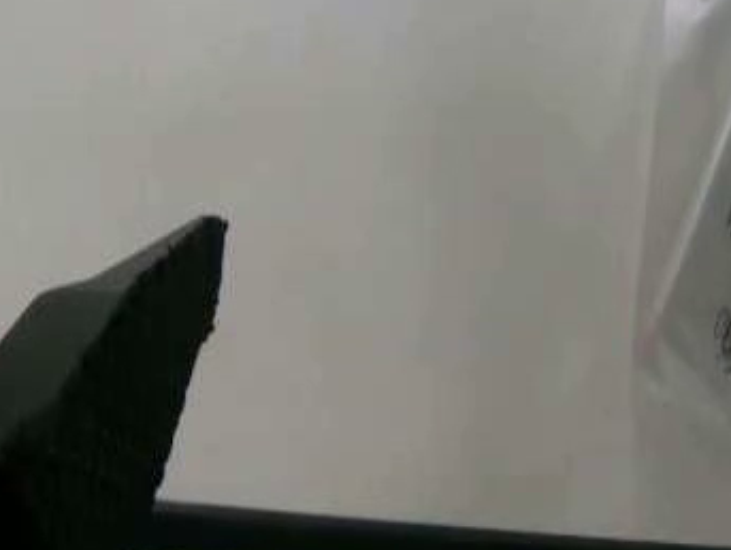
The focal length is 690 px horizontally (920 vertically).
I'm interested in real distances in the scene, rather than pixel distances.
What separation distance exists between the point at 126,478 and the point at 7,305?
638mm

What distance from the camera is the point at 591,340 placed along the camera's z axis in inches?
21.32

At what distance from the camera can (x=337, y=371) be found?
0.605 meters

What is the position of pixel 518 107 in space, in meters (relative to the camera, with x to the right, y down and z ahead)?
(0.114, -0.092, 0.494)

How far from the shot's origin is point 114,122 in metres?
0.575

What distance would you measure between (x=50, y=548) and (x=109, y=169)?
0.546 metres

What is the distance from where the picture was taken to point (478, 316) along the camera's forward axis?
1.829ft

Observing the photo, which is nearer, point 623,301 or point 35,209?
point 623,301

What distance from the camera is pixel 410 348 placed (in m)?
0.581

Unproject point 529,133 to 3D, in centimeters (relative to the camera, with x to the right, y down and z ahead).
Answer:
(12.3, -7.8, 49.8)

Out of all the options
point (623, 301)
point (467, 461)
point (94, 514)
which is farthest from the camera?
point (467, 461)

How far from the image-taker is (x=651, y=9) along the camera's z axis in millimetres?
450

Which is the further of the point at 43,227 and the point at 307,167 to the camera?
the point at 43,227

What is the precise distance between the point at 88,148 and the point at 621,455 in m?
0.481

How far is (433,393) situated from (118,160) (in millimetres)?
297

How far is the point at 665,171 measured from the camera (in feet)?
1.521

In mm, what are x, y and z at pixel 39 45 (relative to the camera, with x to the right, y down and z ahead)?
(-253, -136, 569)

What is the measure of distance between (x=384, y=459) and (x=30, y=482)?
56.1 centimetres

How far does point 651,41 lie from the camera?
0.457 m

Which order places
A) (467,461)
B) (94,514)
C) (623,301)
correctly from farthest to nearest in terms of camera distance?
(467,461), (623,301), (94,514)

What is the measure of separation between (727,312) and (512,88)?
0.199 meters

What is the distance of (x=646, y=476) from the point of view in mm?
571

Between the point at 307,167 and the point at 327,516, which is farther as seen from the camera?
the point at 327,516
